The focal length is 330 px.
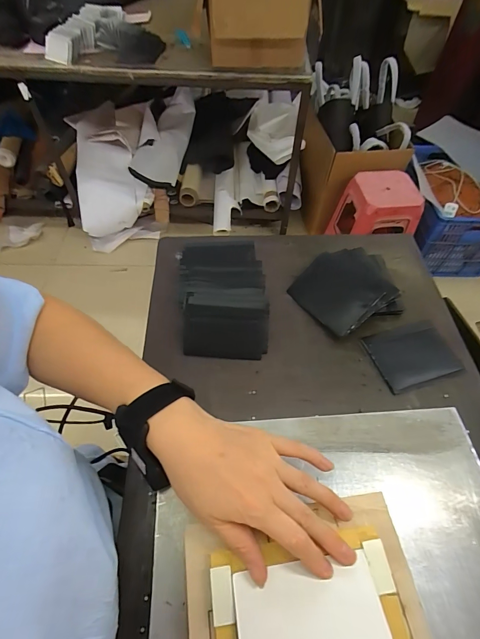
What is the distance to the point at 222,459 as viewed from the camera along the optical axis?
26.2 cm

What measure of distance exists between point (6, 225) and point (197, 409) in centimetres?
214.6

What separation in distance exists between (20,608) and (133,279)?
1725mm

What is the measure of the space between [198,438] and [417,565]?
0.222 m

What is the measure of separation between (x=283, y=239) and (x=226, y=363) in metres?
0.244

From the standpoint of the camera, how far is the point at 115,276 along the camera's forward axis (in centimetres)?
182.2

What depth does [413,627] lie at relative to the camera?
0.251 metres

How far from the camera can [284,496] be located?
0.262 meters

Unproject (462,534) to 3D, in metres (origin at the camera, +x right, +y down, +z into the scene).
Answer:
(0.201, 0.194, 0.300)

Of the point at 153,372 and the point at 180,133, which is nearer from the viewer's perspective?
the point at 153,372

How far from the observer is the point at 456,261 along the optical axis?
1764mm

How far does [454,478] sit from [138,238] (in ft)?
6.146

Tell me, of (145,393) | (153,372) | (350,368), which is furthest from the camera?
(350,368)

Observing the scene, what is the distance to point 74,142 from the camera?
1781 mm

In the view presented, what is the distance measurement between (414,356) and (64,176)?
1.857 m

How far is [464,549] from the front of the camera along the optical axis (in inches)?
11.57

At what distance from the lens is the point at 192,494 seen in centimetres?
25.1

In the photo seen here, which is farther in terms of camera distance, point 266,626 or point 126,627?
point 126,627

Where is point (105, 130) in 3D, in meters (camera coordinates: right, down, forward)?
(-0.692, -0.974, 1.710)

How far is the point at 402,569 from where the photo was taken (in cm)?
27.3

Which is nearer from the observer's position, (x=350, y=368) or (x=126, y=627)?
(x=126, y=627)

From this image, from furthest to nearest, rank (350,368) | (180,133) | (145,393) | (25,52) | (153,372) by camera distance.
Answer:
1. (180,133)
2. (25,52)
3. (350,368)
4. (153,372)
5. (145,393)

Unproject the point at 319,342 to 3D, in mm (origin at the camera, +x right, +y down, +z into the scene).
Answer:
(106, 31, 445)
